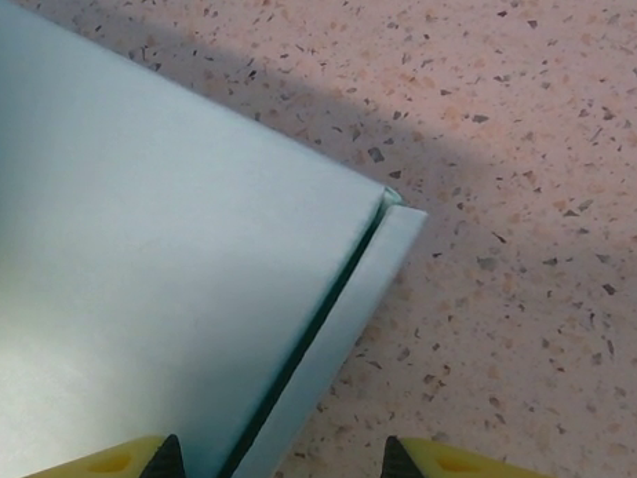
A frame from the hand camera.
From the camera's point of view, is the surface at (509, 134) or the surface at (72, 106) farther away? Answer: The surface at (509, 134) is further.
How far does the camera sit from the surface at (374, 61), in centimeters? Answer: 15.5 cm.
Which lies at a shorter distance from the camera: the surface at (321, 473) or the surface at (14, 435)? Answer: Closer: the surface at (14, 435)
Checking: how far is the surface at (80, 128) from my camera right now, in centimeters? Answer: Close to 11.4 cm.
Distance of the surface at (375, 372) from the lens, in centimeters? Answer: Roughly 13.1 cm from the viewpoint.
